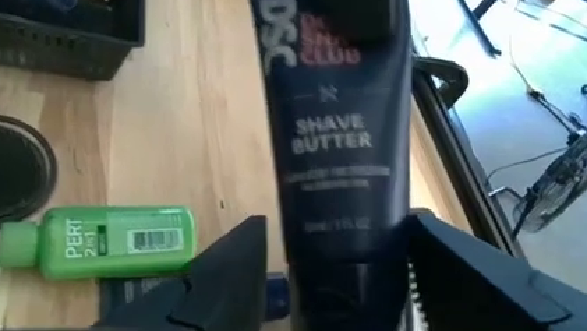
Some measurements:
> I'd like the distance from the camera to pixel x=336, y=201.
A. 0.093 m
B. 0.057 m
A
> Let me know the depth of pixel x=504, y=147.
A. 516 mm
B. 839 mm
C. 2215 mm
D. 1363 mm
C
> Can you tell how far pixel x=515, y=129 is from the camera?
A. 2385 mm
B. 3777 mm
A
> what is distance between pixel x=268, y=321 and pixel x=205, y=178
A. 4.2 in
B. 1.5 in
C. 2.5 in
A
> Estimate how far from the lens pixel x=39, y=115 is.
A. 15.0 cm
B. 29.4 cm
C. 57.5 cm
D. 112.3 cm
B
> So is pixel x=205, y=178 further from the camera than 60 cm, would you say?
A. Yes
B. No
B
